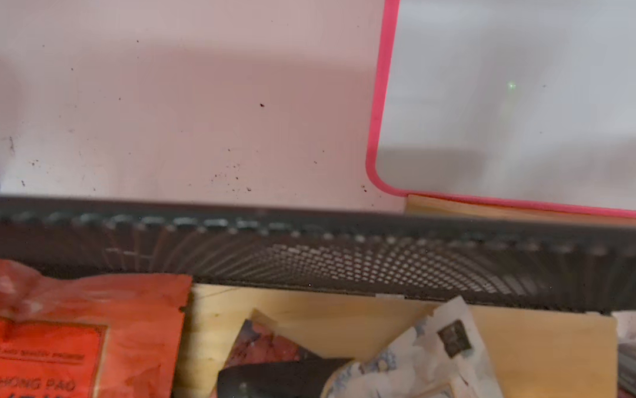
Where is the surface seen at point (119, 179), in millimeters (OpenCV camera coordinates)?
(-157, -12, 334)

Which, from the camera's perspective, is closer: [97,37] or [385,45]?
[385,45]

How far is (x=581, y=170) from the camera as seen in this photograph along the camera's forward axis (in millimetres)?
206

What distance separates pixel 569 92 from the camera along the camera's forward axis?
0.175 metres

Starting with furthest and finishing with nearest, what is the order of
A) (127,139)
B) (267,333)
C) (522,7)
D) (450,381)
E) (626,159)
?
(127,139) → (626,159) → (522,7) → (267,333) → (450,381)

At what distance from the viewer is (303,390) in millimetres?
118

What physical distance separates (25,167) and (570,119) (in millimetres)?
395

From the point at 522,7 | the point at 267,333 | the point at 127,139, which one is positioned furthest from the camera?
the point at 127,139

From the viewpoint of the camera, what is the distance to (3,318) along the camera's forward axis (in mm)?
125

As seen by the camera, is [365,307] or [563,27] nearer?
[365,307]

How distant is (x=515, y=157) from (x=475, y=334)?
124 millimetres

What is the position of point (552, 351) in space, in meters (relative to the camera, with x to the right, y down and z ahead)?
(0.078, 0.047, 0.121)

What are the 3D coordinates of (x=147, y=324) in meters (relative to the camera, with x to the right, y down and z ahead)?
(-0.053, 0.038, 0.127)

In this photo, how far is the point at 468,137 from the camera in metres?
0.200

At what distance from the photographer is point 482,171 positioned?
0.707 ft

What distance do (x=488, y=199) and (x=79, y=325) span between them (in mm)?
209

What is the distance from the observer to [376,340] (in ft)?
0.416

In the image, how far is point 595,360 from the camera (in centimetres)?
11.8

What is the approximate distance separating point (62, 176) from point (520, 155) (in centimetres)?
34.3

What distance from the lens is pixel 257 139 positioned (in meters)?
0.324

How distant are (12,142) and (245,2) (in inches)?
8.64

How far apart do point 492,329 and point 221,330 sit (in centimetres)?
9.2

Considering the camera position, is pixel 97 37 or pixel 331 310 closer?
pixel 331 310
